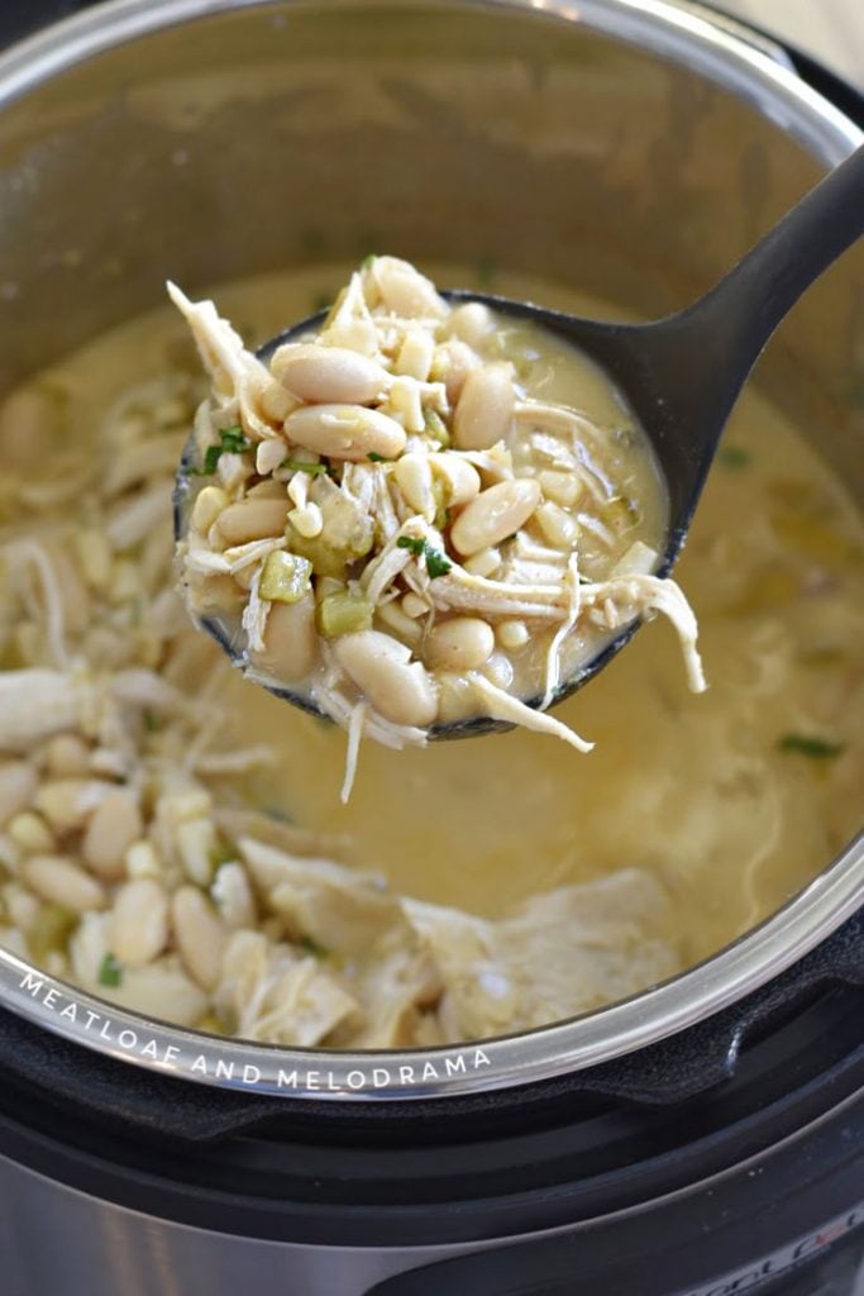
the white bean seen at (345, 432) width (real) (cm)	0.8
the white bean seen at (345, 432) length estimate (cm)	1.9
